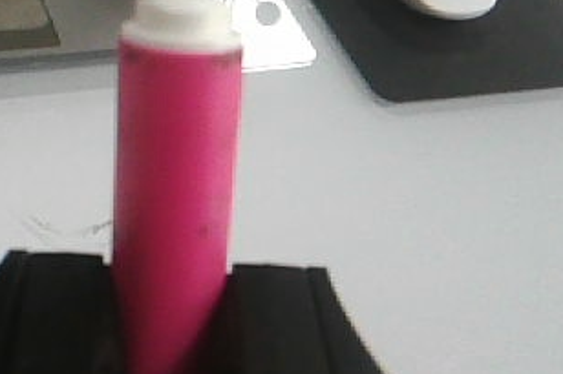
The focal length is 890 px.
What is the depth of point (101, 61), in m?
0.40
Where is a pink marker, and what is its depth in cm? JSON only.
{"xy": [178, 46], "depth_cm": 9.4}
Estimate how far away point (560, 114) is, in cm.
44.4
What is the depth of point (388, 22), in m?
0.47
